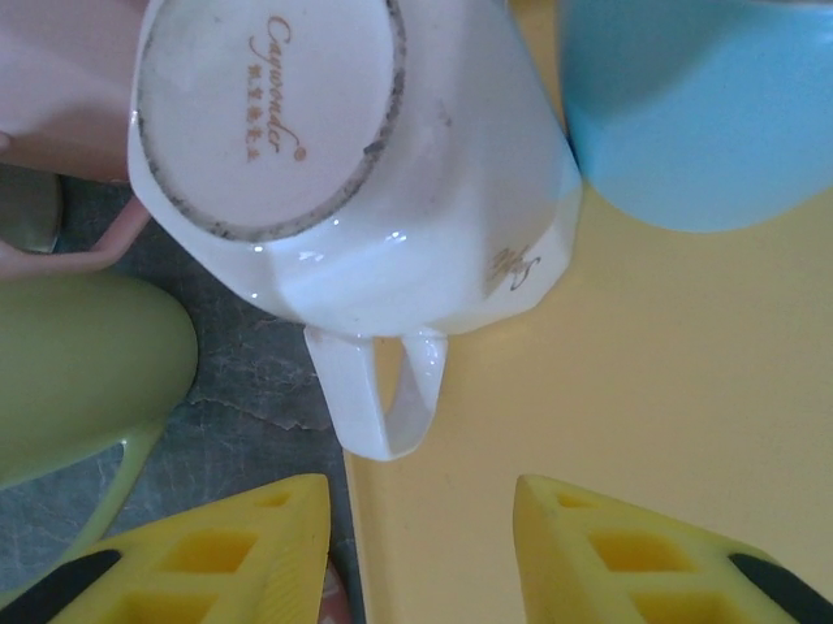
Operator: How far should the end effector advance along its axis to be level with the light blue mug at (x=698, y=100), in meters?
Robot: 0.017 meters.
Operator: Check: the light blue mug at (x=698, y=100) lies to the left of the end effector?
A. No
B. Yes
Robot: A
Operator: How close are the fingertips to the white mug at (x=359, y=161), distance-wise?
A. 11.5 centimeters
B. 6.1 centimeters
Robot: B
